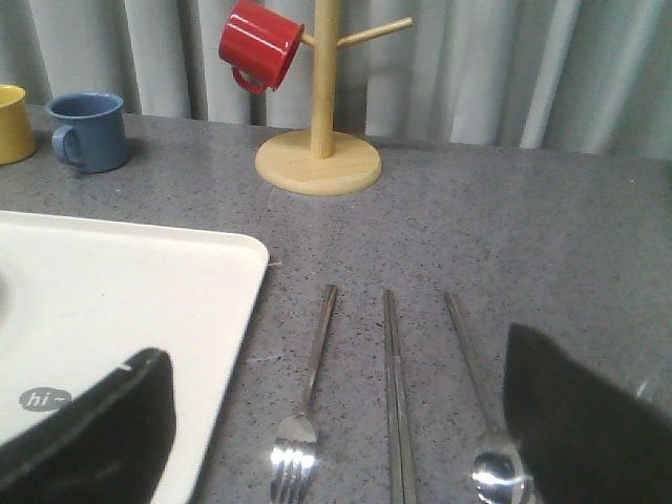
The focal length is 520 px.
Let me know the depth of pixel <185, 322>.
Pixel <185, 322> is at a depth of 38.8 centimetres.
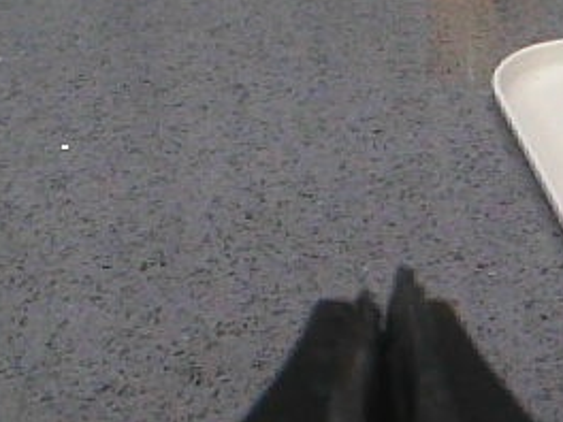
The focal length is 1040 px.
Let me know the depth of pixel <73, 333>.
Pixel <73, 333> is at a depth of 36.6 centimetres.
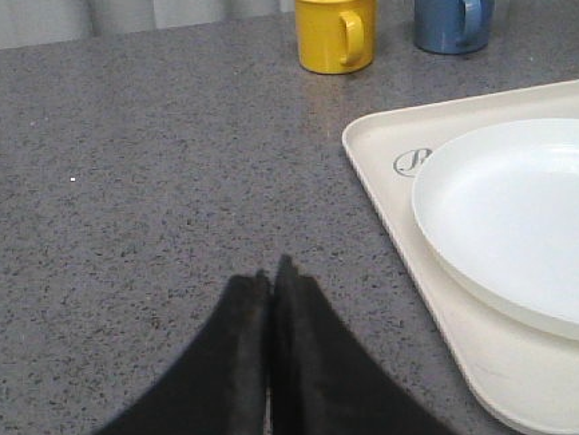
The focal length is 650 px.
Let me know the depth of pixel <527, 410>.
Pixel <527, 410> is at a depth of 28.0 centimetres.
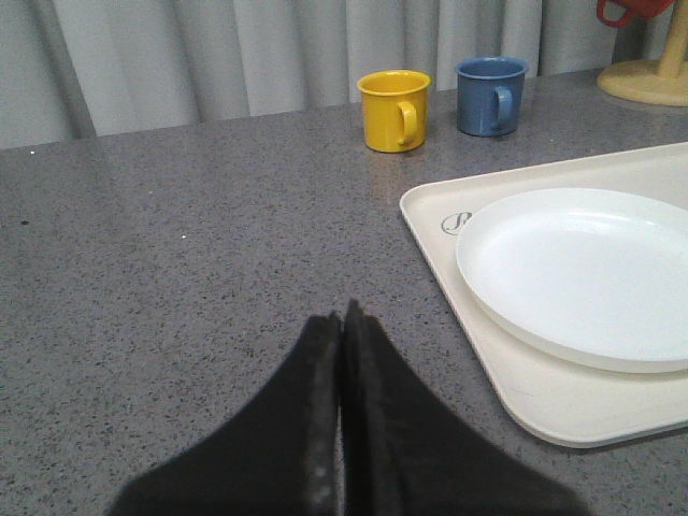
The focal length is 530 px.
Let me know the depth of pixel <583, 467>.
Pixel <583, 467> is at a depth of 25.1 centimetres.
